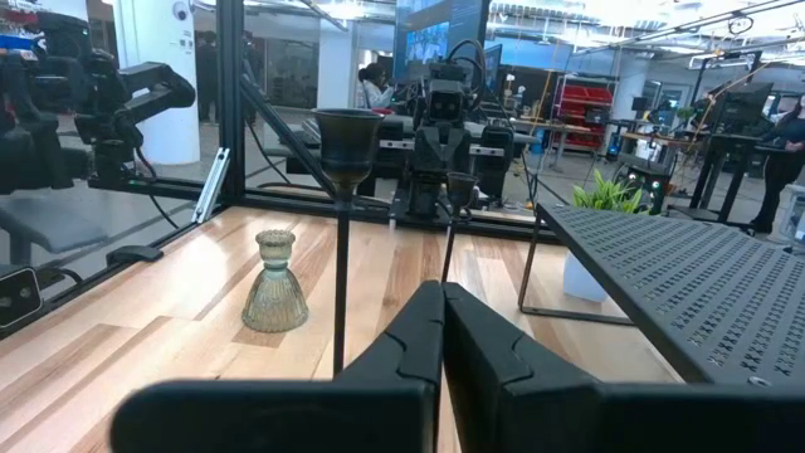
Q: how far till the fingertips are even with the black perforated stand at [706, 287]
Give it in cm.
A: 15.5
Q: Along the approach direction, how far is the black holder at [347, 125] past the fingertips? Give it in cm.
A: 8.5
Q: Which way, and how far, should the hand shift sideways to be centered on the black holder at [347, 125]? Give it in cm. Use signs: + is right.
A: -3.4
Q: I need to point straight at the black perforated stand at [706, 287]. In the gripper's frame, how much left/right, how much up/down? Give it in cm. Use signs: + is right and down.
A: 19.9, 8.1
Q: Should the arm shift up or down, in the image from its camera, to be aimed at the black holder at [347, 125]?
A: up
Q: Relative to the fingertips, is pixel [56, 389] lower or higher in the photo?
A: lower
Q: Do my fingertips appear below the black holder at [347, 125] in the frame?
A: yes
